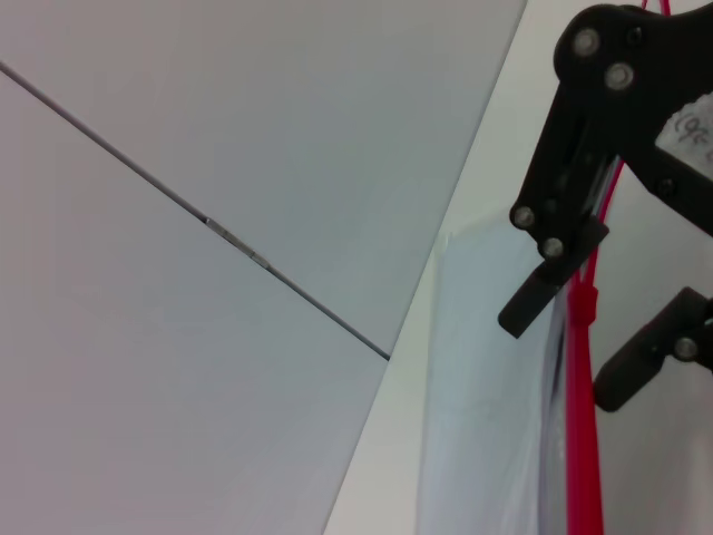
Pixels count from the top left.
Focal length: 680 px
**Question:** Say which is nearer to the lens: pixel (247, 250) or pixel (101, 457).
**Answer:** pixel (101, 457)

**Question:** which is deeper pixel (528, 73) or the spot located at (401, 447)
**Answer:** pixel (528, 73)

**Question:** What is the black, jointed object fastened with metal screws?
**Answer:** A robotic gripper

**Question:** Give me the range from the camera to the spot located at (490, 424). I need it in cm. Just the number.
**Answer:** 36.9

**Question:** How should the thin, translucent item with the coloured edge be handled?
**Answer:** Grip its edge gently

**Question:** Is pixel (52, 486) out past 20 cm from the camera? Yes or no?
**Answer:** yes

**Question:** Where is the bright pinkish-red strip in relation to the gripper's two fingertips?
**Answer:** The pinkish-red strip is between the gripper's two fingertips.

